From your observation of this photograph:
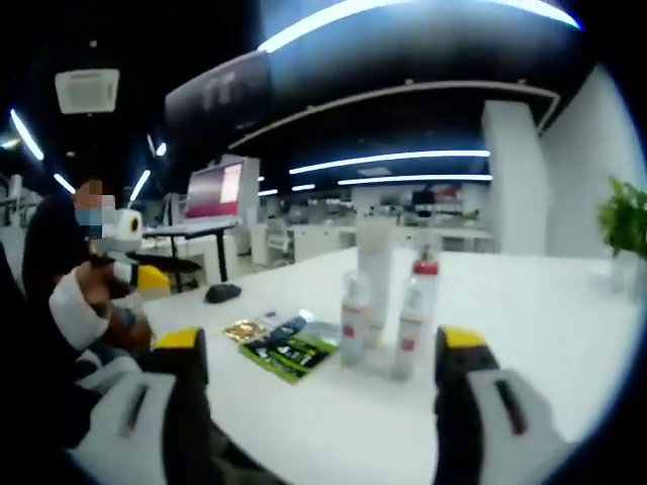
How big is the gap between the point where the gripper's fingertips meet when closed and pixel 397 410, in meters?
0.14

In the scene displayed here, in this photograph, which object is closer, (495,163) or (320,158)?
(495,163)

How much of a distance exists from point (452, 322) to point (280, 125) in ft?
13.92

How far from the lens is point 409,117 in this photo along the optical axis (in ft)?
9.66

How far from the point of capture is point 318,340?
30.8cm

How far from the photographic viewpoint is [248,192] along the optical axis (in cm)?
475.1

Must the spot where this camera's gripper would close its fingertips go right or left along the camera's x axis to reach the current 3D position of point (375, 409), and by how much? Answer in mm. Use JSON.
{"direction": "right", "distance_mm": 45}

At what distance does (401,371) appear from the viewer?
0.663 feet

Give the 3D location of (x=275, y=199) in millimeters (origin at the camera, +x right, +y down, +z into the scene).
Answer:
(-1252, -1078, 5558)

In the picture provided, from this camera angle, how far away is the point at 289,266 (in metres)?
0.84

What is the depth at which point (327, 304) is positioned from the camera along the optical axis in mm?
463

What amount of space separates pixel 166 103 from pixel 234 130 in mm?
537

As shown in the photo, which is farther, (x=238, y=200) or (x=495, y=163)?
(x=495, y=163)

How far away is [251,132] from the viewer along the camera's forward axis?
3838 mm

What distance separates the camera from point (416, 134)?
3.53m

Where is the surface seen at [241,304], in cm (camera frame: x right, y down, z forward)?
(-19.0, 15.3, 45.6)

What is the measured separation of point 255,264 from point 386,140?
3749 mm

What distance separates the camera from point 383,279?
0.27 m

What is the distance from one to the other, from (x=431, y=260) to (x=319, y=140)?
4.71m

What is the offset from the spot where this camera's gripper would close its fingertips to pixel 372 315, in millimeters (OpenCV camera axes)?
(56, 46, 135)

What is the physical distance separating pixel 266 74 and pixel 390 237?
2.440 feet

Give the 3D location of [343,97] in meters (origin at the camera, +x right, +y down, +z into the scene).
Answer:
(0.319, -2.130, 2.649)

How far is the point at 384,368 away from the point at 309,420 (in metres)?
0.12

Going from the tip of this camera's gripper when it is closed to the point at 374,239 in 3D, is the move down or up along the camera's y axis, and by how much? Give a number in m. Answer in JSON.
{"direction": "up", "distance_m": 0.055}

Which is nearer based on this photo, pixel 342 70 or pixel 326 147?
pixel 342 70

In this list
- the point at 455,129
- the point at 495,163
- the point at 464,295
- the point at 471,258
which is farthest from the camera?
the point at 455,129

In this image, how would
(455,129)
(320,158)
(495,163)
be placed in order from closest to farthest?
(495,163) → (455,129) → (320,158)
